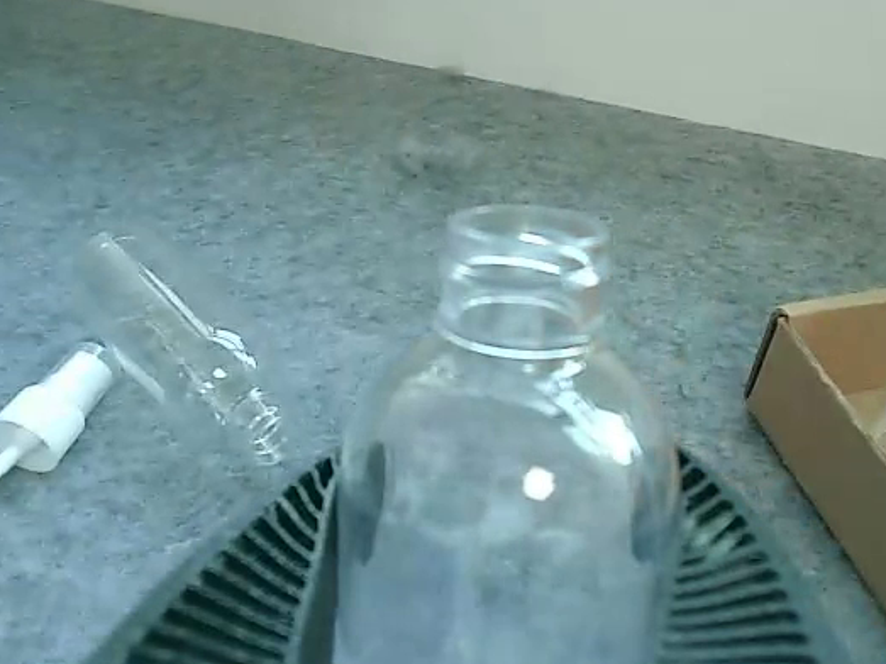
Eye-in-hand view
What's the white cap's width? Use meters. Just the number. 0.021
